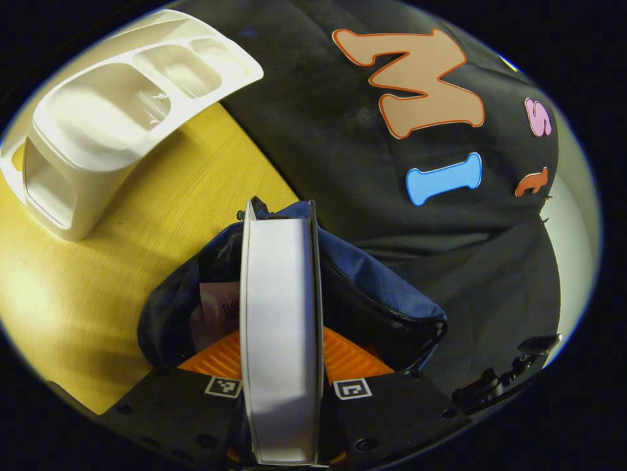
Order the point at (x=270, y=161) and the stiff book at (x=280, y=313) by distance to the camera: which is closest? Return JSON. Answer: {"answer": "stiff book at (x=280, y=313)"}
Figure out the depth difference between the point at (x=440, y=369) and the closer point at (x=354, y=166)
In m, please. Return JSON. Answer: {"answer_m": 0.243}
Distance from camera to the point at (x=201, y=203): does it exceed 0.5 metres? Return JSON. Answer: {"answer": false}
